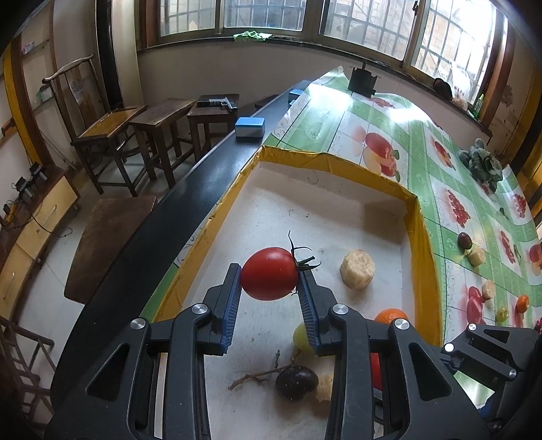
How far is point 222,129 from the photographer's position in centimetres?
134.3

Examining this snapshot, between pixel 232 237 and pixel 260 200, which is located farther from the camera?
pixel 260 200

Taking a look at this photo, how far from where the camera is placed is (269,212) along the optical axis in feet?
0.64

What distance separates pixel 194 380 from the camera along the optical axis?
4.5 cm

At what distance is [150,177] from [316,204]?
4.428 ft

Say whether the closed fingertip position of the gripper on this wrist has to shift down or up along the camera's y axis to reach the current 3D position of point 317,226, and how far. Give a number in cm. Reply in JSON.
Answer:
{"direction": "up", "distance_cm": 2.9}

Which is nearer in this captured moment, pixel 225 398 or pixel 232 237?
pixel 225 398

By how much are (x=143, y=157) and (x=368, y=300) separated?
1394 mm

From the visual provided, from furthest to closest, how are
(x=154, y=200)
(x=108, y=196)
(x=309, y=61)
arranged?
(x=108, y=196), (x=309, y=61), (x=154, y=200)

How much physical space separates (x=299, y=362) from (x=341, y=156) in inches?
9.42

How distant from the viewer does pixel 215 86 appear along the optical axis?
3.969 feet

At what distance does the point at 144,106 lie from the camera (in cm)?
101.1

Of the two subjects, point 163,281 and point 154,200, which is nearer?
point 163,281

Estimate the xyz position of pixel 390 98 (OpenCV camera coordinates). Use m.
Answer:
(0.302, -0.306, 0.388)

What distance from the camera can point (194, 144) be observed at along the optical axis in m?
1.14

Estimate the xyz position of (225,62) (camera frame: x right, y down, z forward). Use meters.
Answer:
(-0.283, -1.049, 1.069)

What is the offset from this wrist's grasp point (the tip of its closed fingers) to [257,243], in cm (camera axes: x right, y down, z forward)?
(-0.9, -1.6, 4.7)

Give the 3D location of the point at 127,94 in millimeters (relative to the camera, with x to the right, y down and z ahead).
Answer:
(-1052, -950, 1078)

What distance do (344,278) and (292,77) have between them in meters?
1.29

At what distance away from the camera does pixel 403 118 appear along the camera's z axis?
0.34 m

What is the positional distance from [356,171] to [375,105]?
0.804 ft

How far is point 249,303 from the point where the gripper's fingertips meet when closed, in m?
0.04

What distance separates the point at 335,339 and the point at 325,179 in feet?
0.58

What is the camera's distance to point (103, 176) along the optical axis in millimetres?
1204

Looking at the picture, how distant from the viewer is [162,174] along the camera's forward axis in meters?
1.28

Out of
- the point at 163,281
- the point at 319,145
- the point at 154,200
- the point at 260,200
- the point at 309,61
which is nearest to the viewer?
the point at 163,281

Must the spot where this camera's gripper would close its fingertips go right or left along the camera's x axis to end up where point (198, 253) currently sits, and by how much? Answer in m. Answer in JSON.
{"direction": "left", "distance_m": 0.047}
